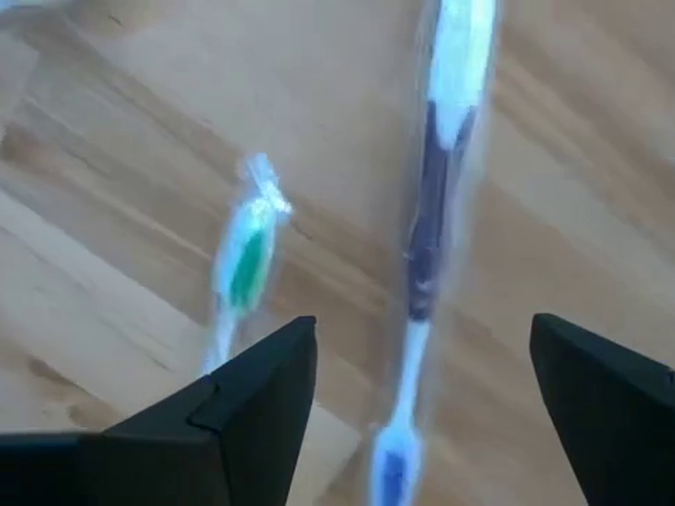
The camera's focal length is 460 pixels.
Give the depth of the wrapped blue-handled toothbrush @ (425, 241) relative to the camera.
5.0 inches
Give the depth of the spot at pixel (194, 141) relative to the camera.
5.4 inches
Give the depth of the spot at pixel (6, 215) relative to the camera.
6.0 inches
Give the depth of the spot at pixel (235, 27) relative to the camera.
5.0 inches
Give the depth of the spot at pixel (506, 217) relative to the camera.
4.9 inches
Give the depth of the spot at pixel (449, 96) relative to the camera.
4.5 inches
